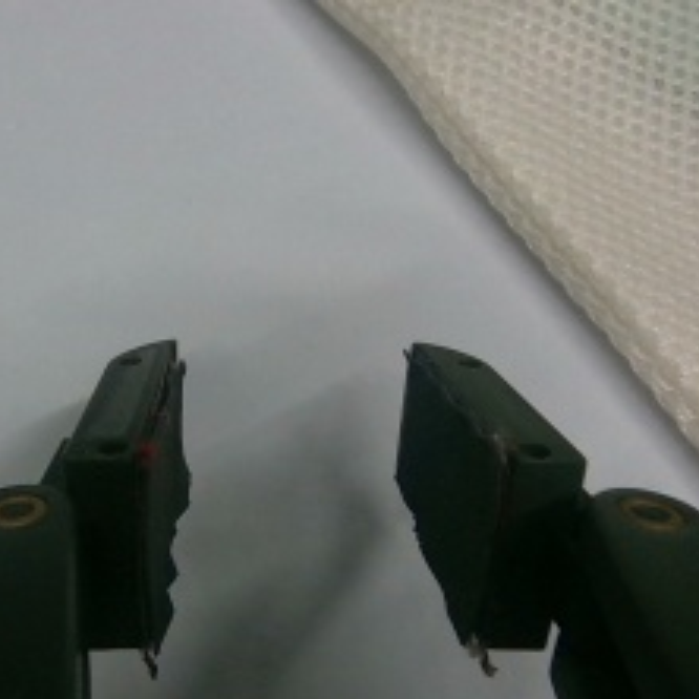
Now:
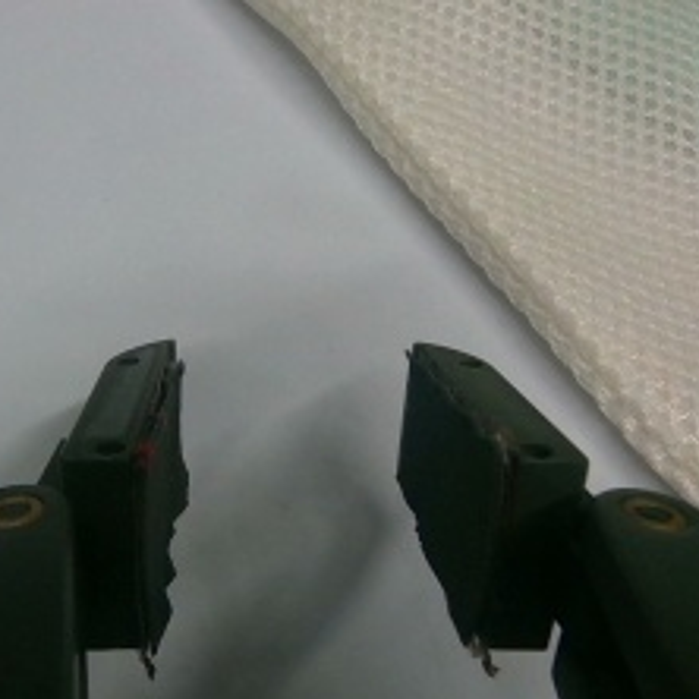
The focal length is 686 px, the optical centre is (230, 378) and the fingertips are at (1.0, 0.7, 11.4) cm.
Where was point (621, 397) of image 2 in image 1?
out of view
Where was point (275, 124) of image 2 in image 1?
[355, 133]
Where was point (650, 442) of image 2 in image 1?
out of view
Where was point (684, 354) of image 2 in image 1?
out of view
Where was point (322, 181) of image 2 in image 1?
[401, 191]
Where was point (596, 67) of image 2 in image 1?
[682, 88]
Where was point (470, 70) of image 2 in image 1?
[555, 87]
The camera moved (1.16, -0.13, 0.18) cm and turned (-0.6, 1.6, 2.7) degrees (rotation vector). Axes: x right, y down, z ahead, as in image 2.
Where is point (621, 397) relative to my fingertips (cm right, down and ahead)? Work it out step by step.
Match in image 1: out of view, so can't triangulate
Depth by eye ≈ 12.5 cm
Right of the camera = (x - centre x) · depth / focal length = (621 - 230) · 12.5 / 686 = 7.1 cm
Down from the camera = (y - centre y) · depth / focal length = (397 - 378) · 12.5 / 686 = 0.3 cm
Offset = (right, down, depth) - fingertips = (7.1, 0.3, 12.5) - (1.0, 0.7, 11.4) = (6.1, -0.4, 1.1) cm
Between the fingers? no
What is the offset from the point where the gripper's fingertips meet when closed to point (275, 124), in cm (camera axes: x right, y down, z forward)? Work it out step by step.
Match in image 1: (355, 133)
Lens distortion: small
Corrected for the turn = (355, 133) rotated by (0.6, -1.6, -2.7) degrees = (324, 121)
Shift in x = 324 - 275 = 49 px
Pixels from centre = 324 - 230 = 94 px
Depth = (focal length · move right - pixels from centre · move ahead) / shift = (686 · 1.16 - 94 · 0.18) / 49 = (795.76 - 16.92) / 49 = 778.84 / 49 = 15.9 cm
Right of the camera = (x - centre x) · depth / focal length = (275 - 230) · 15.9 / 686 = 1.0 cm
Down from the camera = (y - centre y) · depth / focal length = (124 - 378) · 15.9 / 686 = -5.9 cm
Offset = (right, down, depth) - fingertips = (1.0, -5.9, 15.9) - (1.0, 0.7, 11.4) = (0.0, -6.6, 4.5) cm
Between the fingers? no
